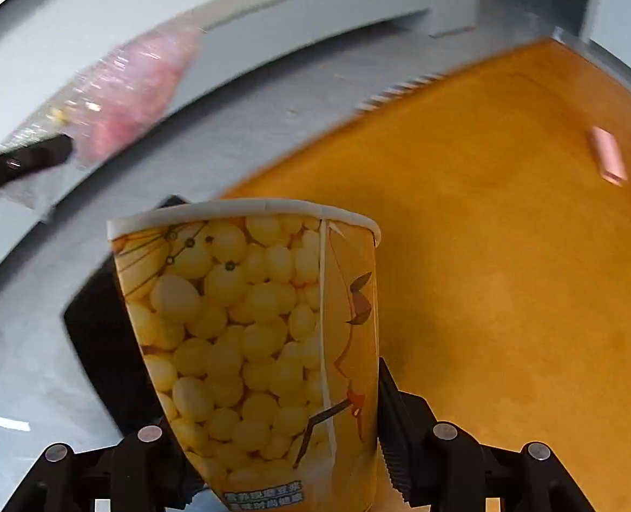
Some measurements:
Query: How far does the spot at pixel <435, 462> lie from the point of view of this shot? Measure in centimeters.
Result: Around 6.8 cm
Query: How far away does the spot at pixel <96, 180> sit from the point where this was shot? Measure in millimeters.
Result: Around 971 mm
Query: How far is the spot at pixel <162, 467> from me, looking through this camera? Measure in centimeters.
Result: Around 6.3 cm
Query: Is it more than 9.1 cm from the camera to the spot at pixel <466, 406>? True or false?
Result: True
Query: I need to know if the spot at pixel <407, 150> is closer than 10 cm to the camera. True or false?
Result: False
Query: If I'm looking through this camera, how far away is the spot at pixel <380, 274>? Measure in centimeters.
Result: Around 19.3 cm
